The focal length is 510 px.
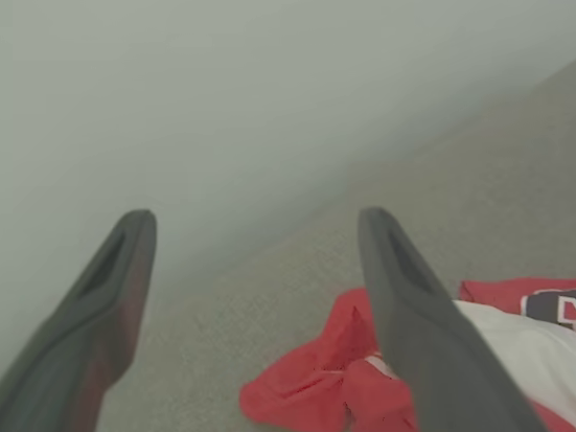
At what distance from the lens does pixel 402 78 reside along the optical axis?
0.622 m

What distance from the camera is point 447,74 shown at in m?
0.655

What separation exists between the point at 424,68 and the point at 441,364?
613 mm

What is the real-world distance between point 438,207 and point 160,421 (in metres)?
0.261

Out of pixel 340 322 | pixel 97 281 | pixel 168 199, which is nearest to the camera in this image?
pixel 97 281

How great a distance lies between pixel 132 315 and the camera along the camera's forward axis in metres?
0.089

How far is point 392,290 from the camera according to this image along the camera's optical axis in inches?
3.33

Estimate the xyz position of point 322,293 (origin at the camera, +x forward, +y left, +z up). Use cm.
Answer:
(37.7, -2.5, -5.6)

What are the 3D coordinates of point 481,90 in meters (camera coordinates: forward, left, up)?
(0.707, -0.268, 0.175)

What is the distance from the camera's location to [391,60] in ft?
1.962

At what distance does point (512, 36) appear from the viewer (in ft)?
2.224

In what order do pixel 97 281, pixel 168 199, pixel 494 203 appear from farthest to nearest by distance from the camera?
pixel 168 199 → pixel 494 203 → pixel 97 281

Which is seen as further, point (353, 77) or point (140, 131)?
point (353, 77)

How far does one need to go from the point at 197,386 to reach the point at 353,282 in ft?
0.426

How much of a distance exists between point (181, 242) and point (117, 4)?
0.270 metres

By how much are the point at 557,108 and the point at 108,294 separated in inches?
20.17

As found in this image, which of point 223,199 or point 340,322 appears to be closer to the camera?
point 340,322

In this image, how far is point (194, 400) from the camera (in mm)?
334

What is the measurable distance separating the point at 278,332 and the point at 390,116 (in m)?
0.378

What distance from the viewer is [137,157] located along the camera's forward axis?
502 millimetres

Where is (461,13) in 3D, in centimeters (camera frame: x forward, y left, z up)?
(61.2, -21.0, 24.7)

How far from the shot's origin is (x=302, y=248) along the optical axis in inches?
16.54

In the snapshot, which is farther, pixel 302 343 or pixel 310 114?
pixel 310 114
